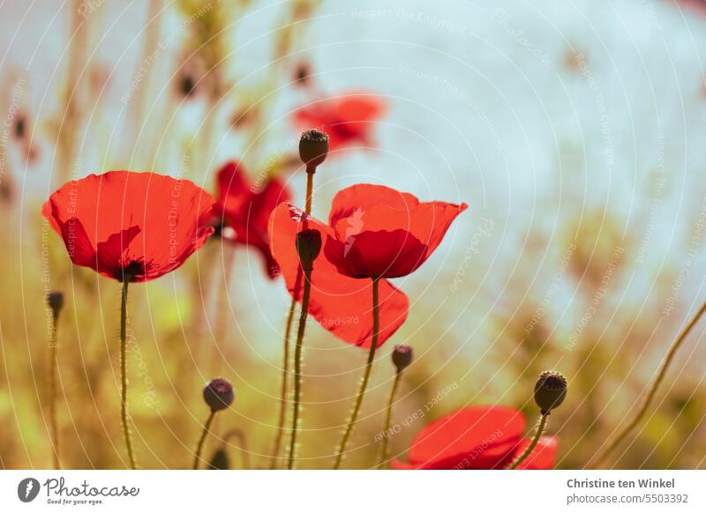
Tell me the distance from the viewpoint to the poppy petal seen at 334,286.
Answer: 43.7 centimeters.
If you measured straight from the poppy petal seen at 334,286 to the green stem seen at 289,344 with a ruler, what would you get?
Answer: 2.8 centimeters.
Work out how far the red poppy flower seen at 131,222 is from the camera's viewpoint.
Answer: 41.1 centimeters.
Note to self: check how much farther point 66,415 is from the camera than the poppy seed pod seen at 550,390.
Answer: 20.5 centimeters.
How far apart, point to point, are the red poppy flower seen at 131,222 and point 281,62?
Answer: 24.9 centimeters.
